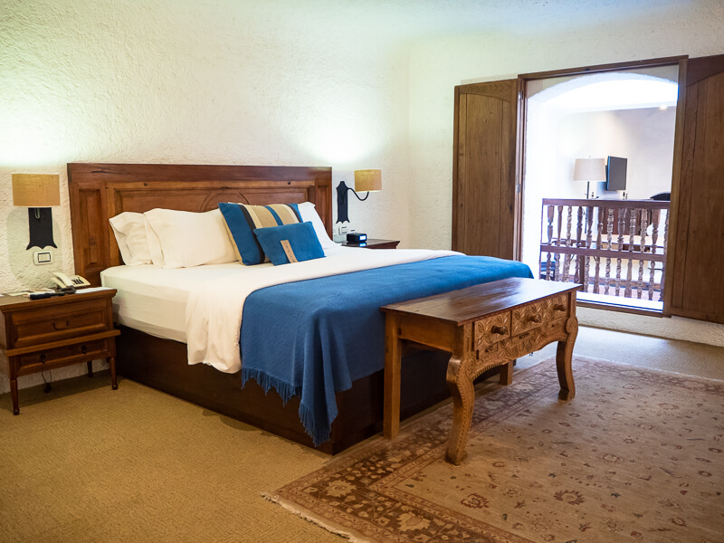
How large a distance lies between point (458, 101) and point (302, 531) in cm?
461

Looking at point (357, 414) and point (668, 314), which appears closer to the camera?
point (357, 414)

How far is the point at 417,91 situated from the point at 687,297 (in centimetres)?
320

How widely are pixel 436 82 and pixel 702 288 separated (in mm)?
3072

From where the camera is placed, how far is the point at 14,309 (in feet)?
10.3

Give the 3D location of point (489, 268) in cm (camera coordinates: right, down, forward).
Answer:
(78, -2, 368)

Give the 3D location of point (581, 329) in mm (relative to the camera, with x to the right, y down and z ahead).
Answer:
(1859, 495, 5113)

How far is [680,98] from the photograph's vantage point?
178 inches

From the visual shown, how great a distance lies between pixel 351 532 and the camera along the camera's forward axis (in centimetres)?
208

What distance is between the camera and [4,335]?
315cm

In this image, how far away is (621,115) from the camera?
932 centimetres

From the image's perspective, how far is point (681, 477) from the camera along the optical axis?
8.11ft

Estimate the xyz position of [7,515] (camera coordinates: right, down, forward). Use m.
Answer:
(-1.30, 0.90, 2.22)

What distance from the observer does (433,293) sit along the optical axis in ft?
10.5

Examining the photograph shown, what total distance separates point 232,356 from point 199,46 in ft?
8.56

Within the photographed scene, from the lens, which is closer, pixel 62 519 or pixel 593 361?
pixel 62 519

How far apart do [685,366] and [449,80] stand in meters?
3.37

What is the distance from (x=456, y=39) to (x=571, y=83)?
119cm

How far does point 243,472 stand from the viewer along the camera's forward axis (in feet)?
8.32

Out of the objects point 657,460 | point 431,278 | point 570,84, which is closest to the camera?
point 657,460

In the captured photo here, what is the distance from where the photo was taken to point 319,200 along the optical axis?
5.36 meters

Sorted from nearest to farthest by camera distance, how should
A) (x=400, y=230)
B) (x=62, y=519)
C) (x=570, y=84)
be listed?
(x=62, y=519), (x=570, y=84), (x=400, y=230)

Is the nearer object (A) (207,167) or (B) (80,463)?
(B) (80,463)
